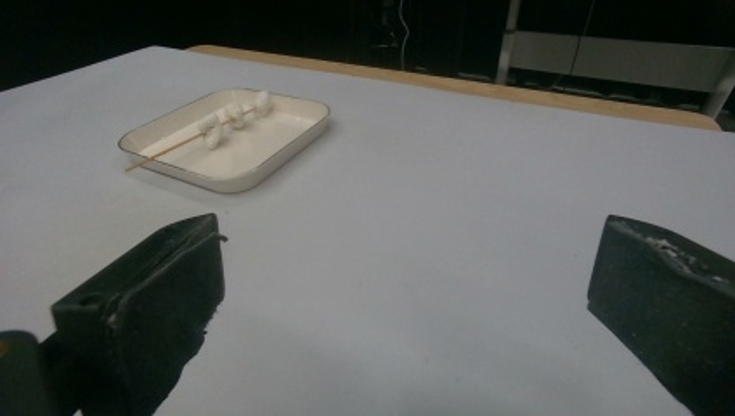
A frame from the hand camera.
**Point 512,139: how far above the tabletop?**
Point 512,139 is 0.0 centimetres above the tabletop.

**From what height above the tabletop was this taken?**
The lens's height over the tabletop is 16.6 centimetres.

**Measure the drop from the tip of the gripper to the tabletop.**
The fingertips are 9.2 centimetres off the tabletop.

